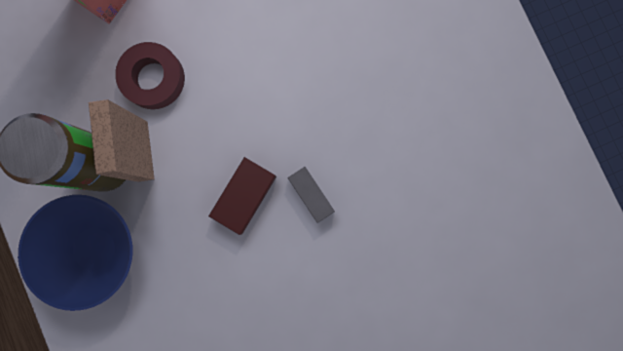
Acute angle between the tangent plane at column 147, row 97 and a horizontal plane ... 0 deg
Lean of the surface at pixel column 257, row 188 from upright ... 90 deg
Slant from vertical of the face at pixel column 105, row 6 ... 0 deg
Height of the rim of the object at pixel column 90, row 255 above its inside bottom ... 4 cm
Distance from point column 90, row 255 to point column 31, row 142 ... 16 cm
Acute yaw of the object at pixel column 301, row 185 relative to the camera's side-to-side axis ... 57 deg
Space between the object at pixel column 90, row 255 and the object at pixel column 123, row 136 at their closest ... 3 cm
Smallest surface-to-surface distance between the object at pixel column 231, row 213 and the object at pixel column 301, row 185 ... 1 cm
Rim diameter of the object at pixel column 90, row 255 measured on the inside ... 10 cm
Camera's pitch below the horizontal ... 86 deg
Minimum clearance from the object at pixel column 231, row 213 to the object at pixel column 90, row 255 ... 7 cm
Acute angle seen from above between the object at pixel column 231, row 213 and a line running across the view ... 59 deg
